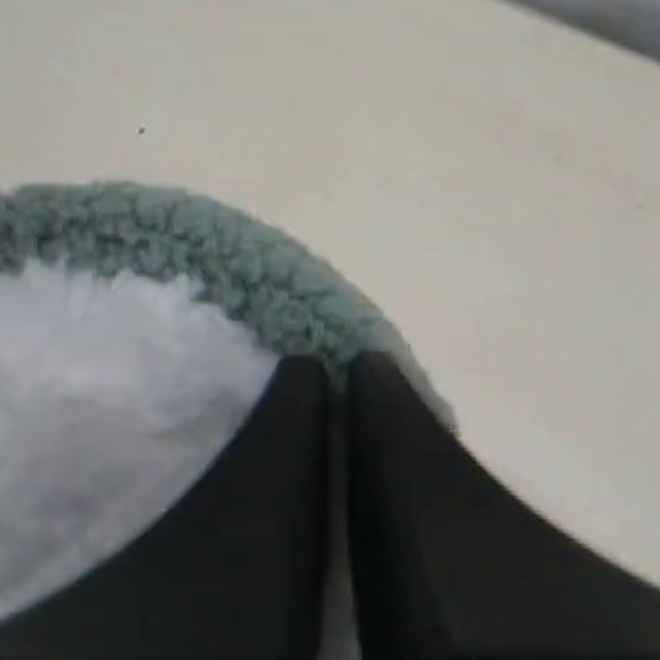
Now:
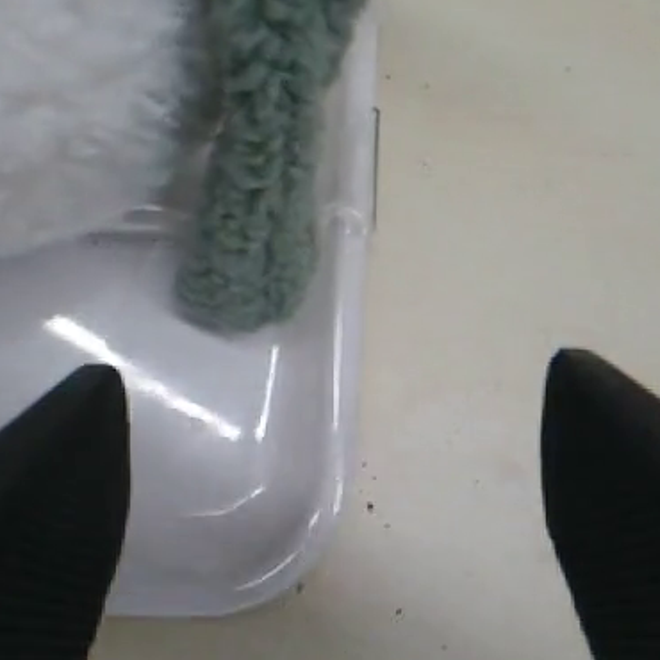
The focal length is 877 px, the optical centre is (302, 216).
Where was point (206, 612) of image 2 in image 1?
out of view
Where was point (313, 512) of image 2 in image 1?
out of view
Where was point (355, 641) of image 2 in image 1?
out of view
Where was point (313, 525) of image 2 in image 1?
out of view
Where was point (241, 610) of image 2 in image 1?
out of view
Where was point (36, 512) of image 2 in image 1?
on the gripper
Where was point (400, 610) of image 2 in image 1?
out of view
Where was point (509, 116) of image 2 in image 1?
out of view
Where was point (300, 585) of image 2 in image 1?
out of view
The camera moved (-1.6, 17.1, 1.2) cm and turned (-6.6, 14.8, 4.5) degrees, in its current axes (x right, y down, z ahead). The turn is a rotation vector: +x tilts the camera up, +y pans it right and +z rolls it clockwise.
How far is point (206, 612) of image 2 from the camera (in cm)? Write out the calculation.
Same point in image 1: out of view, so can't triangulate
Depth ≈ 20.8 cm
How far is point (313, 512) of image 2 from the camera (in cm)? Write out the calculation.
Same point in image 1: out of view, so can't triangulate
Depth ≈ 21.9 cm
